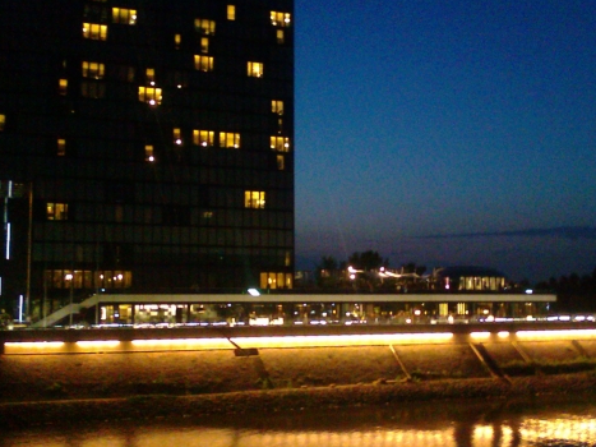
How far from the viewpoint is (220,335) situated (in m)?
49.4

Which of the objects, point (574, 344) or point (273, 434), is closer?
point (273, 434)

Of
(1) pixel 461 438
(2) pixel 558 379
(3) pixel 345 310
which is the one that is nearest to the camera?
(1) pixel 461 438

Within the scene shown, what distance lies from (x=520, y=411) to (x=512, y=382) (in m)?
8.25

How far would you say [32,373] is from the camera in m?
42.3

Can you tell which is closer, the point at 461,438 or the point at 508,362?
the point at 461,438

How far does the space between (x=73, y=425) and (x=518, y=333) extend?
35283mm

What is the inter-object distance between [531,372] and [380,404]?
1393 cm

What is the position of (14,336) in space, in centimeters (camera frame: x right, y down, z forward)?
(-1579, 631, 4484)

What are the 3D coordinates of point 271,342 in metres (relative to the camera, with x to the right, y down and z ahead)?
(-1.69, 7.60, 50.38)

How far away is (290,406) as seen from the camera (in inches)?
1639

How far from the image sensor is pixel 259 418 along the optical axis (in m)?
39.0

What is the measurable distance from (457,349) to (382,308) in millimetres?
22436

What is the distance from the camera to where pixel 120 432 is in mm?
34705

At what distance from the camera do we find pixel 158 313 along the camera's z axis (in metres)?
71.1

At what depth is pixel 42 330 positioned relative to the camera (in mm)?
45917

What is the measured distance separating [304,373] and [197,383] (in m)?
6.97

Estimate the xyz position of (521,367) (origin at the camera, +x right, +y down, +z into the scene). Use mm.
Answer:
(14906, 9593, 52185)

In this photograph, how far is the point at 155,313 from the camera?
70335mm

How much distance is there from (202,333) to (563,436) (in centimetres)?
2350

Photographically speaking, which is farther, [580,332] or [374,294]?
[374,294]

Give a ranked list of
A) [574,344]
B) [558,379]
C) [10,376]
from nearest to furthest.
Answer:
[10,376] → [558,379] → [574,344]

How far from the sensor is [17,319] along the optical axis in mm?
80047
